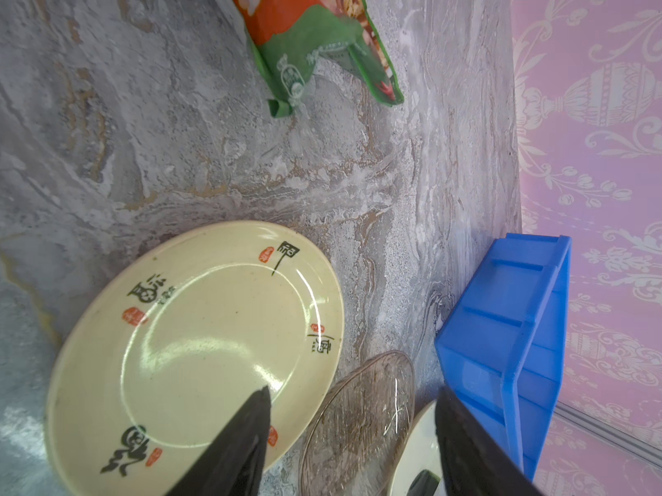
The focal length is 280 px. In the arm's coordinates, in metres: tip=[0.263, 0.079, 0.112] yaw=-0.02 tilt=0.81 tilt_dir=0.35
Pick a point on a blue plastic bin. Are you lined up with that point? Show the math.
Blue plastic bin: pixel (501, 339)
Spot straight below the gripper: (230, 309)
Offset right in the image ≈ 0.267 m
Offset up in the image ≈ -0.096 m
Image right, in the arm's axes = (cos(yaw), sin(yaw)) = (cos(-0.02), sin(-0.02)) = (1.000, -0.020)
Image up, in the arm's axes = (-sin(yaw), cos(yaw)) = (0.020, 1.000)
Move = offset right × image right + offset up × image up = 0.267 × (1.000, -0.020) + (-0.096) × (0.020, 1.000) = (0.265, -0.101) m
Target = tip + move = (0.263, 0.079) + (0.265, -0.101) = (0.528, -0.022) m
Length of the move = √(0.265² + (-0.101)²) = 0.284 m
Lined up (within 0.02 m)? 0.284 ≥ 0.02, so no
